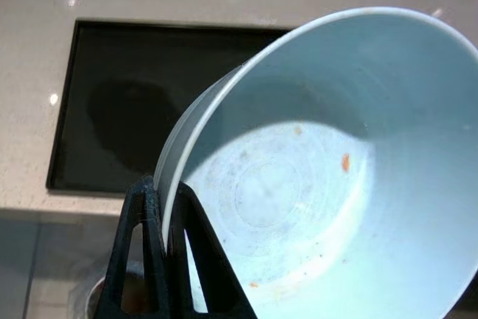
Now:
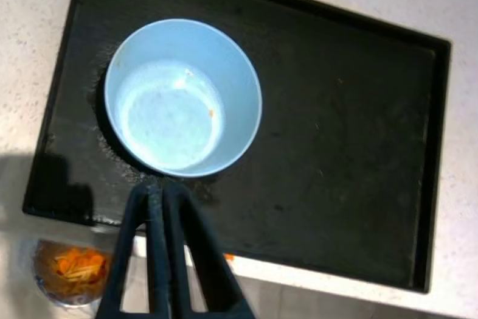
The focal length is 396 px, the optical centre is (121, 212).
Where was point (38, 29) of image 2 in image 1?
[51, 81]
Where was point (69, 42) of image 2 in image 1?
[71, 83]
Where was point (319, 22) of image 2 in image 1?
[253, 39]
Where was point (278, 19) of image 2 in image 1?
[220, 43]
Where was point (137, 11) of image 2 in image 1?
[116, 57]
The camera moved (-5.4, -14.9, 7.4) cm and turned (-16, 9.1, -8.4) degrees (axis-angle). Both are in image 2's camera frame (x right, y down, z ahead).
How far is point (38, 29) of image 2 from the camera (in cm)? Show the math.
Same point in image 1: (51, 81)
Lens distortion: small
Corrected for the turn = (51, 81) rotated by (16, -9.1, 8.4) degrees = (0, -84)
Disparity in y = -84 - 29 = -113 px
Pixels from centre = -84 - 212 = -296 px
Depth = (focal length · move down - pixels from centre · move ahead) / disparity = (396 · (-14.9) - (-296) · 7.4) / (-113) = (-5900.4 - (-2190.4)) / (-113) = -3710 / (-113) = 32.8 cm
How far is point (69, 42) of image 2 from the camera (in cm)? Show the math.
Same point in image 1: (71, 83)
Lens distortion: small
Corrected for the turn = (71, 83) rotated by (16, -9.1, 8.4) degrees = (25, -75)
Disparity in y = -75 - 42 = -117 px
Pixels from centre = -75 - 212 = -287 px
Depth = (focal length · move down - pixels from centre · move ahead) / disparity = (396 · (-14.9) - (-287) · 7.4) / (-117) = (-5900.4 - (-2123.8)) / (-117) = -3776.6 / (-117) = 32.3 cm
